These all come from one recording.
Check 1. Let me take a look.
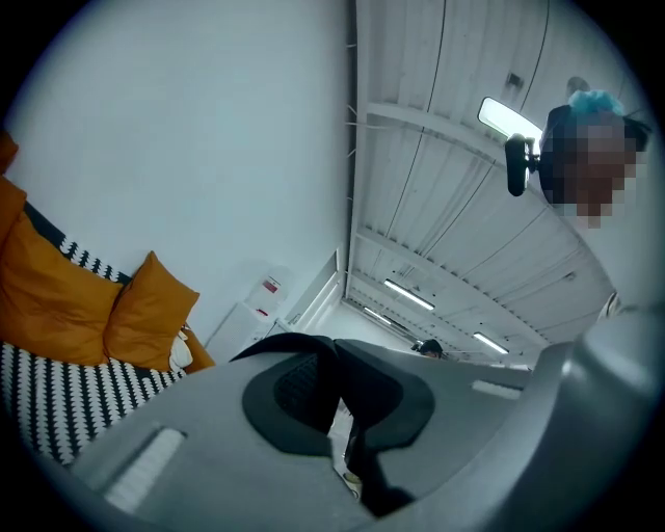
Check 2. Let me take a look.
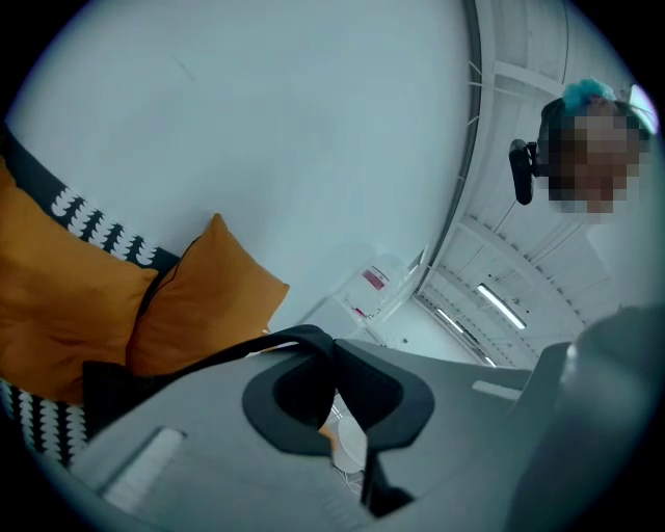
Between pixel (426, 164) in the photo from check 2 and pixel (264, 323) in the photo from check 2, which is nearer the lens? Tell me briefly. Pixel (264, 323) in the photo from check 2, I think.
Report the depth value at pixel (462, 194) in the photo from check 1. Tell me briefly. Somewhere near 1.34 metres.
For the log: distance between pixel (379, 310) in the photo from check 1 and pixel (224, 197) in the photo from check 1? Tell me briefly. Best guess: 5.39 metres.
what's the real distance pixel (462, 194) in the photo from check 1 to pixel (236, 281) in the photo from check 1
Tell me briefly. 2.42 metres or so.
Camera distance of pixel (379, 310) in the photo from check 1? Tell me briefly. About 5.22 metres from the camera.
